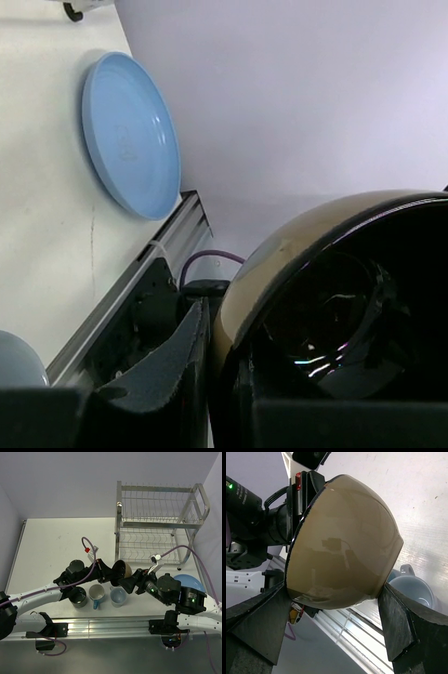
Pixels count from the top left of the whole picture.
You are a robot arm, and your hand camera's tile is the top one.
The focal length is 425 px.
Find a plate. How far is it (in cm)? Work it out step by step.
Position in the image: (129, 135)
Edges: (104, 54), (155, 220)
Size in pixels = √((155 - 104)² + (220 - 54)²) = 174 px
Physical size ≈ 19.5 cm
Depth = focal length × physical size / size in pixels = 425 × 19.5 / 174 = 47.6 cm
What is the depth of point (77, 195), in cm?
42.8
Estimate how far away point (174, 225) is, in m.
0.633
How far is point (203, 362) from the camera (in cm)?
10.8
